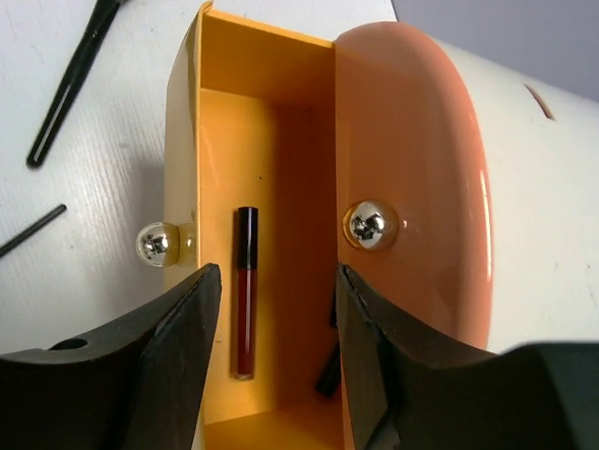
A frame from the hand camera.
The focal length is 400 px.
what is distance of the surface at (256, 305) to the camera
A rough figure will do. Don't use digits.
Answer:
twenty-five centimetres
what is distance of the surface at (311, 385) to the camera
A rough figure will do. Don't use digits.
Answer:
twenty-six centimetres
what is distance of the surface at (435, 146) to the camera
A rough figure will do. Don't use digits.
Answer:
fifteen centimetres
